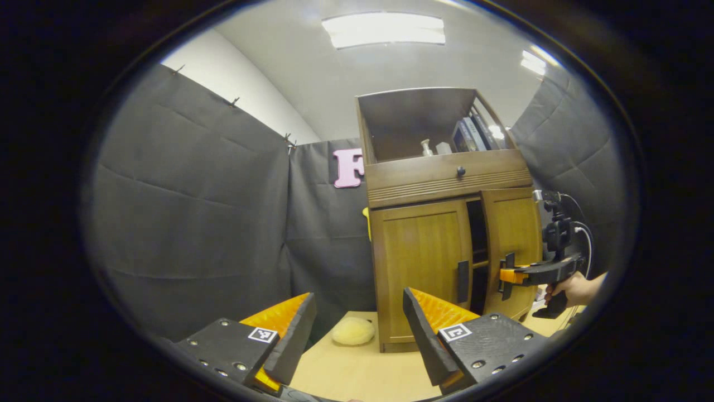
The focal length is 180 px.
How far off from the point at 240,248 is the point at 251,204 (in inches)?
6.70

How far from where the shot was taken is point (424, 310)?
0.090 m

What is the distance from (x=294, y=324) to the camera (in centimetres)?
7.8

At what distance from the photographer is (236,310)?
13.36 inches

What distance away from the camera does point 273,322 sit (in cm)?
7.5

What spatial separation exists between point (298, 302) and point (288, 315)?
0.77 inches

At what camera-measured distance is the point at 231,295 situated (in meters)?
0.351

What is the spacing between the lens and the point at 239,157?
1.686 feet

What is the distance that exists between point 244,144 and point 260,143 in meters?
0.088

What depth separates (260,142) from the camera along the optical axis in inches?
24.56

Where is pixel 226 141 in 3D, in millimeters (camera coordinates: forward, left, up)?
(468, 453, 243)

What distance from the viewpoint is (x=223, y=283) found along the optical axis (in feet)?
1.151

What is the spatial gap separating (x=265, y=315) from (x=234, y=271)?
1.504 feet

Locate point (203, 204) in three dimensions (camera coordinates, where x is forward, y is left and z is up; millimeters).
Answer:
(370, 432, -6)

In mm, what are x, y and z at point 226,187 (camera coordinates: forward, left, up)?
(450, 405, 53)

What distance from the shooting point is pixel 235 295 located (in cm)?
36.2

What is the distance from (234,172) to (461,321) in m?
0.655
